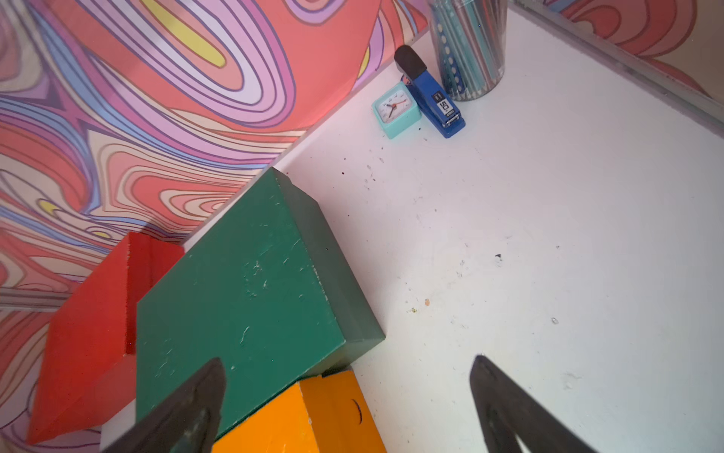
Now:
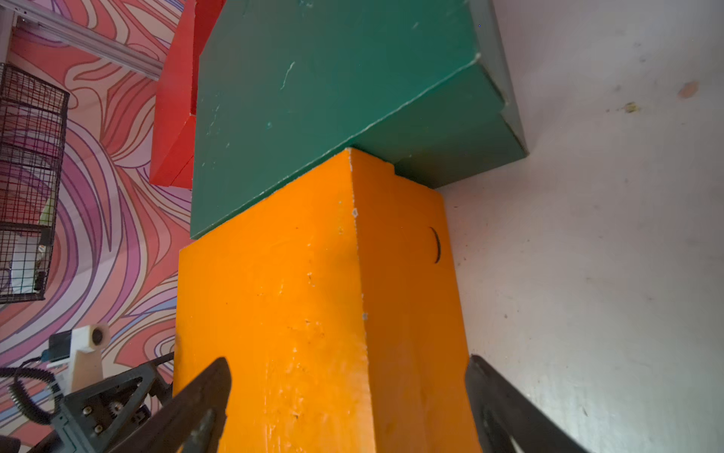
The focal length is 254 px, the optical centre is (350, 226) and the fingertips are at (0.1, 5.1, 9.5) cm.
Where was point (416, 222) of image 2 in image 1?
[342, 401]
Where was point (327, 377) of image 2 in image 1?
out of view
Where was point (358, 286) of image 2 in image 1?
out of view
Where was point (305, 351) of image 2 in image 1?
out of view
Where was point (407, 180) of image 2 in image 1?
[331, 375]
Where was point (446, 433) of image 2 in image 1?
out of view
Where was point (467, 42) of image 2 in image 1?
[339, 335]
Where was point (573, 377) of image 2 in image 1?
out of view
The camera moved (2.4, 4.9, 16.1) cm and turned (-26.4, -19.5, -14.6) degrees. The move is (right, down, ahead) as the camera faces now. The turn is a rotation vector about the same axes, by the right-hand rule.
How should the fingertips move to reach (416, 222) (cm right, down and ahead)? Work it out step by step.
Match in image 1: (342, 401)
Lens distortion: small, but non-square pixels can throw off triangulation
Depth ≈ 17.4 cm
Right of the camera = (x - centre x) * depth / focal length = (416 - 350) * 17.4 / 254 = 4.5 cm
Down from the camera = (y - centre y) * depth / focal length = (222 - 226) * 17.4 / 254 = -0.3 cm
From the fingertips = (right, down, depth) - fingertips = (4.5, -0.3, 17.4) - (0.1, 5.1, 9.5) = (4.4, -5.4, 7.9) cm
Between the fingers? no
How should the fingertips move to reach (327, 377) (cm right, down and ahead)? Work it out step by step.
Match in image 1: out of view, so can't triangulate
Depth ≈ 13.0 cm
Right of the camera ≈ -1.2 cm
Down from the camera ≈ 7.2 cm
From the fingertips = (right, down, depth) - fingertips = (-1.2, 7.2, 13.0) - (0.1, 5.1, 9.5) = (-1.3, 2.1, 3.5) cm
Between the fingers? no
